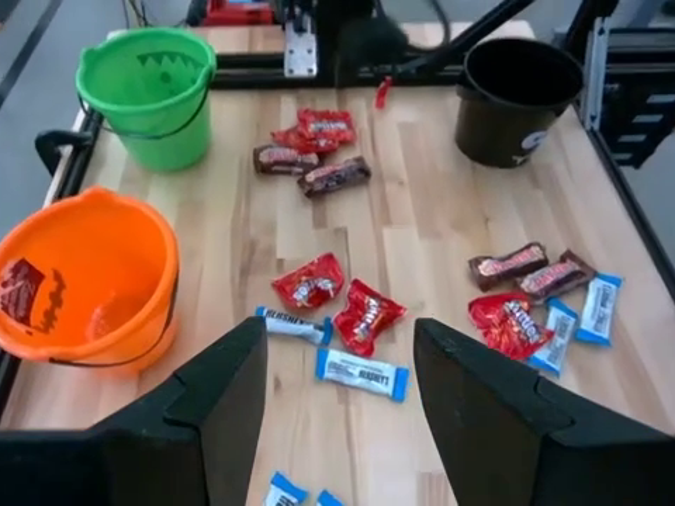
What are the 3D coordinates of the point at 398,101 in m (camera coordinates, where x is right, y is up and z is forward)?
(0.094, 0.237, 0.726)

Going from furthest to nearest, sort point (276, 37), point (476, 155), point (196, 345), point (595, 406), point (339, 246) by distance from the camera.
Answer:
1. point (276, 37)
2. point (476, 155)
3. point (339, 246)
4. point (196, 345)
5. point (595, 406)

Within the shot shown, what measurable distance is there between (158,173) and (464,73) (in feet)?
1.39

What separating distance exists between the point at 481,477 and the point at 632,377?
0.50 metres

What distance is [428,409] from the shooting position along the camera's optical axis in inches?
3.87

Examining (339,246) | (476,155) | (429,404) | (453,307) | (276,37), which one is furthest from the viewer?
(276,37)

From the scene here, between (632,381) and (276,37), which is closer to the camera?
(632,381)

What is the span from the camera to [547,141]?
68.8cm

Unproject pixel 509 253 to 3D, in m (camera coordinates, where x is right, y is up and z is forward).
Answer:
(0.202, -0.001, 0.555)

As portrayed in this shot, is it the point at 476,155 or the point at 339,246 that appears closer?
the point at 339,246

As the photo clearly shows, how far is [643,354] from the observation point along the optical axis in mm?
503

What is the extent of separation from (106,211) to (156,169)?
0.640 ft

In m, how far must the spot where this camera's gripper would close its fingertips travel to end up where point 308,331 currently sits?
0.37

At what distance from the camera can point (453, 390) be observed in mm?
86

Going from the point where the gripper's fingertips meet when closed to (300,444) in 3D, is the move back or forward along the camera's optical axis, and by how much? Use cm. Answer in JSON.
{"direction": "forward", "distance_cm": 32.2}

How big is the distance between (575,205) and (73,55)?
237.2cm

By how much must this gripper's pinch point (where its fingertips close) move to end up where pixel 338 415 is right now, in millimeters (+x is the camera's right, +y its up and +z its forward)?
(-1, -140, 339)

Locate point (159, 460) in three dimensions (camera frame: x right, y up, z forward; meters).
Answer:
(-0.017, -0.020, 0.043)

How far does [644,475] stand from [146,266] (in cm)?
48.4

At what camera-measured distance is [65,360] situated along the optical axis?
0.33 m

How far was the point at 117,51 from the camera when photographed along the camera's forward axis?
22.50 inches

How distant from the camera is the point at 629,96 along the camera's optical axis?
2.591 feet

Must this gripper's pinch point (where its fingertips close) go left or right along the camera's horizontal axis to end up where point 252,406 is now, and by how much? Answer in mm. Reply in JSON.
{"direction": "left", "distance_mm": 17}

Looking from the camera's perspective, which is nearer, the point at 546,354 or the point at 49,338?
the point at 49,338

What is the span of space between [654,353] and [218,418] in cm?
57.1

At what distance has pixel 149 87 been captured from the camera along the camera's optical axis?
0.62 meters

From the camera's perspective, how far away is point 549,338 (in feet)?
1.60
